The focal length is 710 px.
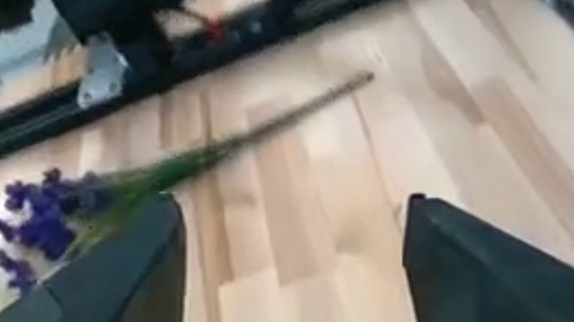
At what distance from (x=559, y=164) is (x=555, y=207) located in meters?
0.037

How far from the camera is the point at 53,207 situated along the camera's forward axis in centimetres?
57.3

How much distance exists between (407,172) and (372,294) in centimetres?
10.6

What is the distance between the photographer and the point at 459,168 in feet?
1.655

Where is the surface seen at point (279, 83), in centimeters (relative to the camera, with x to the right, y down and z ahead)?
(-0.8, -7.3, 66.1)

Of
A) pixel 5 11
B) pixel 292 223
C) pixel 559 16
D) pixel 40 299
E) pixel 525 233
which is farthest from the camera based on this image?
pixel 559 16

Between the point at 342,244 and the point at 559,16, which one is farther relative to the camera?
the point at 559,16

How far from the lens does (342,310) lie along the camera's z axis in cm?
45.3

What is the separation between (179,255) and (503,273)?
4.2 cm

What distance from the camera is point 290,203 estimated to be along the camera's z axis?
541mm

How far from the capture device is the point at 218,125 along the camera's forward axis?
2.117 ft

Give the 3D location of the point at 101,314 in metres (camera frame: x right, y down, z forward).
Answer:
(-0.018, 0.015, 0.068)

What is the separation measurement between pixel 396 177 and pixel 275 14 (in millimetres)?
254

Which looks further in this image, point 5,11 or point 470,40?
point 470,40

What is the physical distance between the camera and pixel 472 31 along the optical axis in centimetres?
61.3

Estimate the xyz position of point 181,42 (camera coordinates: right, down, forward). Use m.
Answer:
(-0.113, -0.127, 0.740)

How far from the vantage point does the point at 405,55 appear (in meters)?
0.624

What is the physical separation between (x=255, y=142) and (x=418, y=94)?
0.467ft

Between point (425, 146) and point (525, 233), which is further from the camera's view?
point (425, 146)

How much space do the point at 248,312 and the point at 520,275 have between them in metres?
0.409

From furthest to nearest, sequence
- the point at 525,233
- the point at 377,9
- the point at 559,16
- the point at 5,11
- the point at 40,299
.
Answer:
the point at 377,9 → the point at 559,16 → the point at 525,233 → the point at 5,11 → the point at 40,299

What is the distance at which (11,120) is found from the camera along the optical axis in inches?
30.11

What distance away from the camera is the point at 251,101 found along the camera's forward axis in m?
0.656
